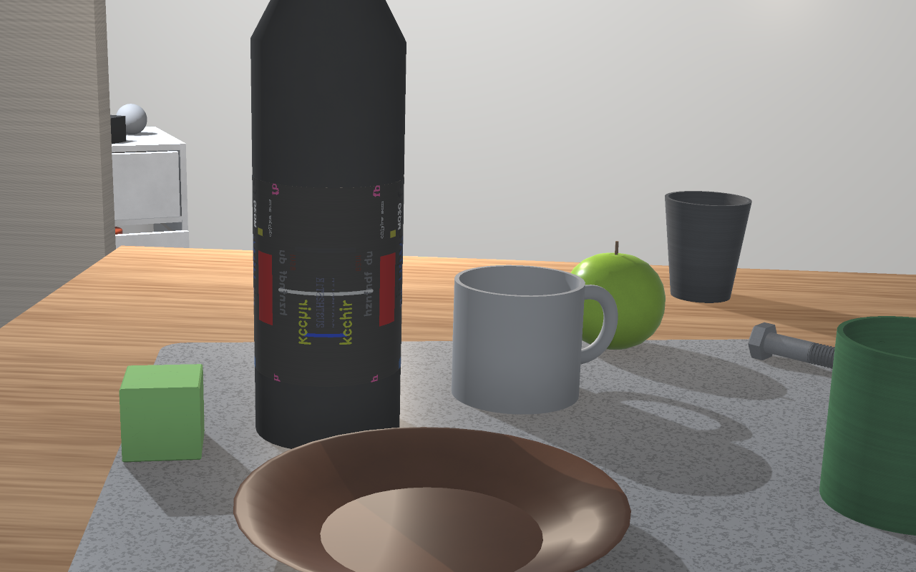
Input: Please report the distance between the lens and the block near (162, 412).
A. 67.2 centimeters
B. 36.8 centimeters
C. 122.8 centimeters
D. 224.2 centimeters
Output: A.
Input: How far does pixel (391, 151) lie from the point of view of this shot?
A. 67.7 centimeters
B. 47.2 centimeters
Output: A.
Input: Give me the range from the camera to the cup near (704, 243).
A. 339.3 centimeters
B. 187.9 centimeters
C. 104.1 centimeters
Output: C.
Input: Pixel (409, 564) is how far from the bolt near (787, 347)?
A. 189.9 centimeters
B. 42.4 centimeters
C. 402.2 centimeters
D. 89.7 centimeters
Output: B.
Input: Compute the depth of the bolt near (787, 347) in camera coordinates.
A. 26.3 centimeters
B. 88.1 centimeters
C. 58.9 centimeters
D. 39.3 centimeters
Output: B.
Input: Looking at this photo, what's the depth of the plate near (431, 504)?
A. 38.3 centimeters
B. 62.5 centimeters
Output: B.
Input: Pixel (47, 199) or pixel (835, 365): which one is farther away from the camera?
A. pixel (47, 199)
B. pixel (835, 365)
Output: A.
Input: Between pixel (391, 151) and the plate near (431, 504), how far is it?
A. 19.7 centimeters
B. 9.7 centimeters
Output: A.
